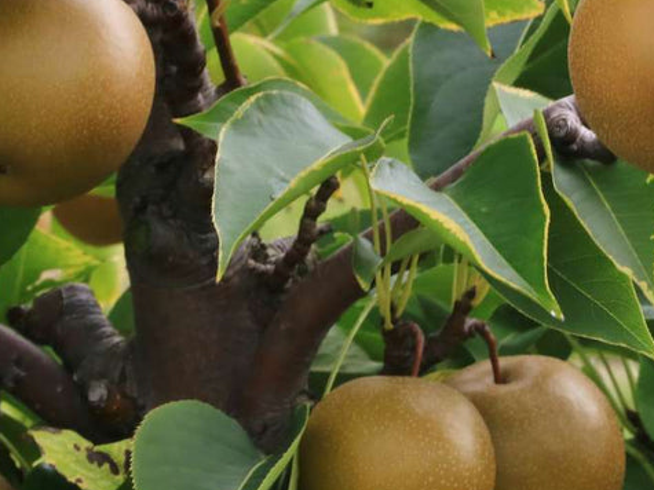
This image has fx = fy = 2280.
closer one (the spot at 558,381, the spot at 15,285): spot at 558,381
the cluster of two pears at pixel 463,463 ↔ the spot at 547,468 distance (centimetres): 5
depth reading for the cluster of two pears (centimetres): 77
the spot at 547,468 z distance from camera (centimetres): 81
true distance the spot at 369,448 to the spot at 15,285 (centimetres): 27
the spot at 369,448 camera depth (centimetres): 77
